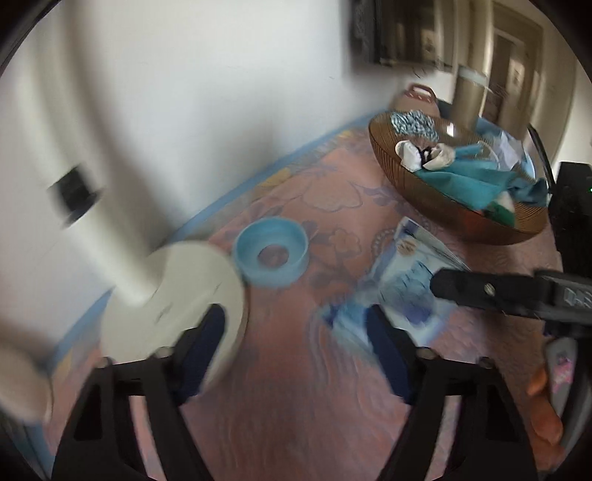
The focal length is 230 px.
Q1. Which of the two, the spot at (194, 406) or the spot at (430, 158), is further from the camera?
A1. the spot at (430, 158)

Q2. Camera distance of the spot at (114, 342)? Don't use digits.
A2. fourteen centimetres

Q3. Camera distance of the spot at (327, 157)? Don't use digits.
A3. thirty-three centimetres

Q4. Need the closer of the spot at (167, 115) and the spot at (201, 373) to the camera.
A4. the spot at (201, 373)

Q5. Tell me the distance from the viewpoint to the spot at (473, 299). Don't use digits.
A5. eight centimetres

Q6. What's the as-the-crow-flies distance from the spot at (473, 299) to the spot at (167, 115)? Don't use digits.
A6. twenty-nine centimetres

Q7. Find the distance between the spot at (201, 373) and the spot at (194, 406). Don't use digits.
A7. nine centimetres

